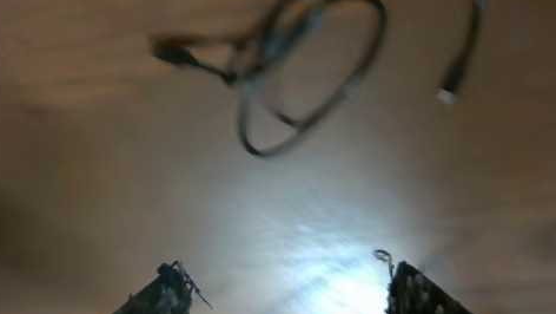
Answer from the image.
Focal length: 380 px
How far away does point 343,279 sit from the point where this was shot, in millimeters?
311 mm.
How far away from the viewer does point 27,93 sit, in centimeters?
31.3 cm.
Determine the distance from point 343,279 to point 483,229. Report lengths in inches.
4.5 in.
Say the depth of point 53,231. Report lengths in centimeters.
34.0 cm.
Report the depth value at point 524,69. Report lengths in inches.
10.2 in.
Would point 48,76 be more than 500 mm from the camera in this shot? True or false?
False.
